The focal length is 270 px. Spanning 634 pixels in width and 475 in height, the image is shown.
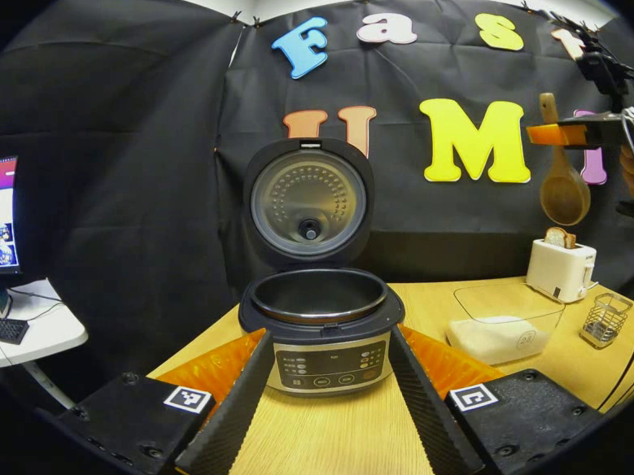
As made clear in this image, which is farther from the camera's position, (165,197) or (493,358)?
(165,197)

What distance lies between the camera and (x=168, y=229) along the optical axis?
0.761m

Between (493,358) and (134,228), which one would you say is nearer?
(493,358)

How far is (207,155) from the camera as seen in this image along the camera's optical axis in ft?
2.740

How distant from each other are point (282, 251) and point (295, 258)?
25 mm

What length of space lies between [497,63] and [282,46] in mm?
812

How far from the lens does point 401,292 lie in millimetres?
662

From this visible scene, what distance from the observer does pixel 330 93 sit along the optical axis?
733 mm

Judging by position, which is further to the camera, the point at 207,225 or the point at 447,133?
the point at 207,225

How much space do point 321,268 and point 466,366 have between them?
1.168 feet

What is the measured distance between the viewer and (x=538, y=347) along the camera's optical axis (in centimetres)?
25.2

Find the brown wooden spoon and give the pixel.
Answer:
[562,185]

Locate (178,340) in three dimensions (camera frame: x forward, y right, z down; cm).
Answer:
(79.3, -52.0, 43.8)

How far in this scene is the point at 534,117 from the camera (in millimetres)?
468

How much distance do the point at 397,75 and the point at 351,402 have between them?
0.914 meters

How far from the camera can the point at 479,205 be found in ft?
2.005

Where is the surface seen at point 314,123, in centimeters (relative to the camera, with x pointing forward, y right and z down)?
(75.7, -1.3, -41.6)

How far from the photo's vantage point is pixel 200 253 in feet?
2.760
